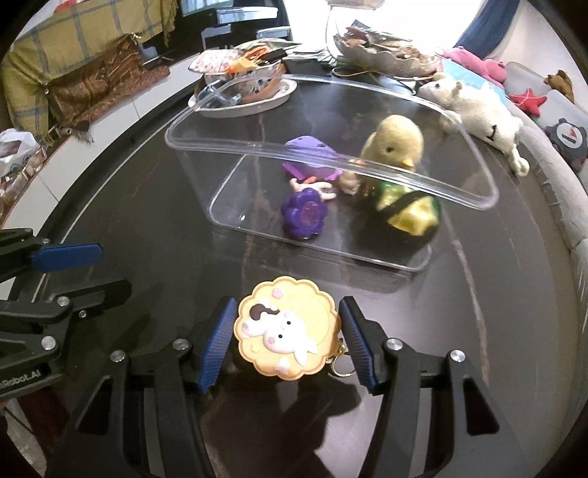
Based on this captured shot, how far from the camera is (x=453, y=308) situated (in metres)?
0.152

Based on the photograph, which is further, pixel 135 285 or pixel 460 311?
pixel 135 285

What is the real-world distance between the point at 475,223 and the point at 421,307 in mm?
146

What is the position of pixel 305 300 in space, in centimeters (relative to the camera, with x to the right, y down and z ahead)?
(0.9, 3.2, 11.6)

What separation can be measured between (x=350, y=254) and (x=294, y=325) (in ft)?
0.325

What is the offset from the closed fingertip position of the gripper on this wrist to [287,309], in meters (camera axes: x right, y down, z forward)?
(-0.001, 0.000, -0.015)

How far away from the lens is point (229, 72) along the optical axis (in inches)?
11.57

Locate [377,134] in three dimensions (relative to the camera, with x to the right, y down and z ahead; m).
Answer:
(0.078, -0.092, 0.172)

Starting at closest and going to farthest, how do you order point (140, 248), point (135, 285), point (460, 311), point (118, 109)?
point (460, 311) → point (135, 285) → point (140, 248) → point (118, 109)

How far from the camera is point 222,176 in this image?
173 mm

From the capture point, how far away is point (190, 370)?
0.065m

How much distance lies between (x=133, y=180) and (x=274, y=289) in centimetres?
28.2

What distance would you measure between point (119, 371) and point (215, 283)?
12.4cm

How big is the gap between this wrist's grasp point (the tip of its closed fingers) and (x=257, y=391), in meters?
0.072

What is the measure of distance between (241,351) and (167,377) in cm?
5.2

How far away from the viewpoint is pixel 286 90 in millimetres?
219

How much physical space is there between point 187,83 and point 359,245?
164.9cm

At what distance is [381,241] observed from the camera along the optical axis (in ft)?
0.629

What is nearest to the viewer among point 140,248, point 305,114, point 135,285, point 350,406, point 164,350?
point 164,350

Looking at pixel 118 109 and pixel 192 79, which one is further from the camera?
pixel 192 79

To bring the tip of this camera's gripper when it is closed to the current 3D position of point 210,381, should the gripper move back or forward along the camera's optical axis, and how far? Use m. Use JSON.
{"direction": "back", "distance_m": 0.059}

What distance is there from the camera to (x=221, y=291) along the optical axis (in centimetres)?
17.2

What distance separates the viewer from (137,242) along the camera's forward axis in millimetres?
201

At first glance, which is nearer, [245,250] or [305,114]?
[245,250]

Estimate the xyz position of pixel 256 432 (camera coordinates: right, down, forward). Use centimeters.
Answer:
(-2.1, 13.2, 11.1)

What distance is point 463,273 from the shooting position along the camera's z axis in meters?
0.169

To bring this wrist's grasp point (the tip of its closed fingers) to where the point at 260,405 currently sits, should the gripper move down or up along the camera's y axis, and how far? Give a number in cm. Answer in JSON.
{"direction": "down", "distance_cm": 7.7}
